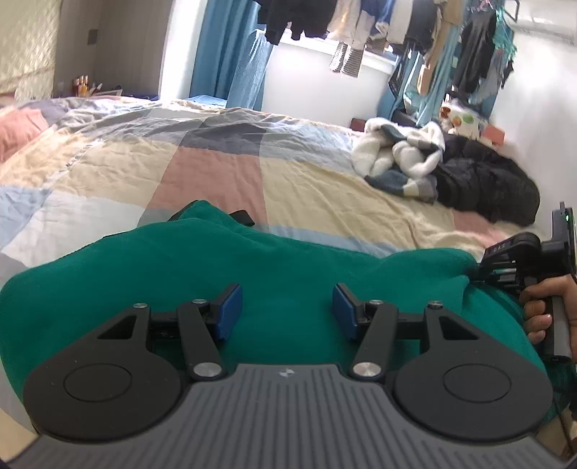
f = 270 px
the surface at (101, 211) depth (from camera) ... 32.9 centimetres
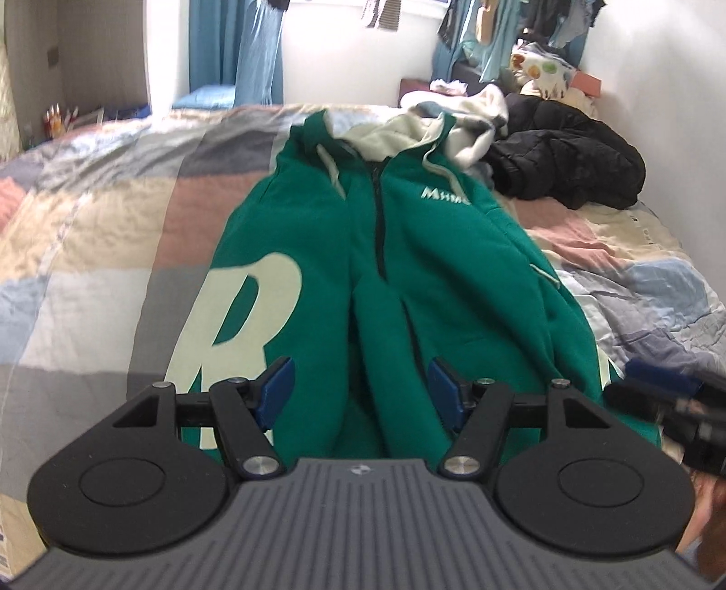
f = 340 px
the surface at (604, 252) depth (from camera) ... 50.4 centimetres
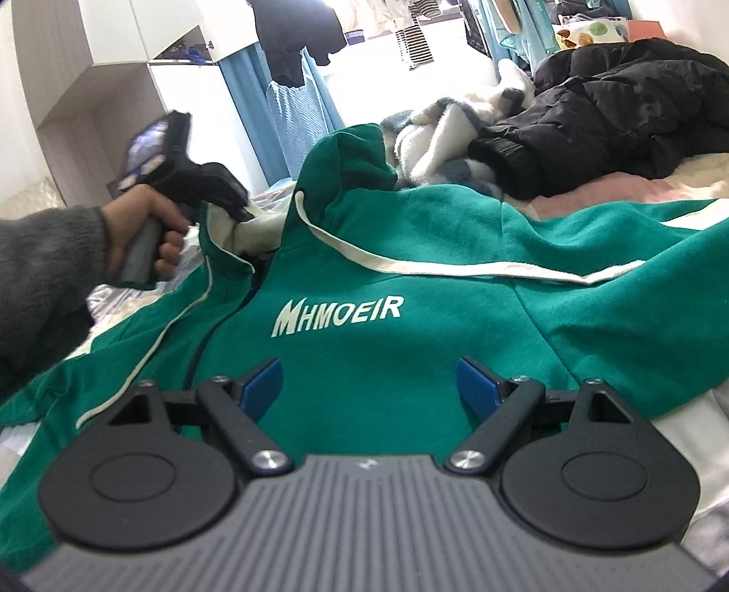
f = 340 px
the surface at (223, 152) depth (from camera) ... 165.3 centimetres
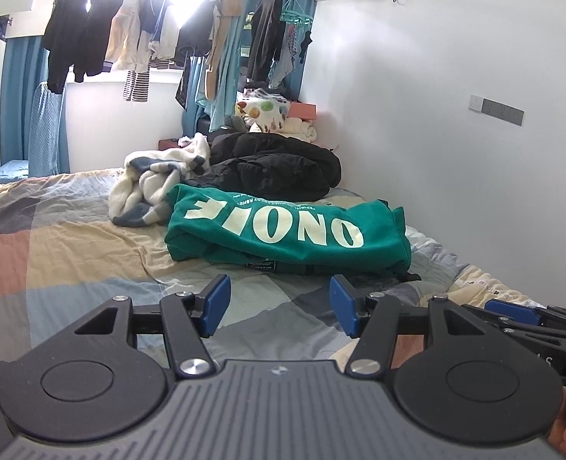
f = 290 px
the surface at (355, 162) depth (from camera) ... 206.1 centimetres
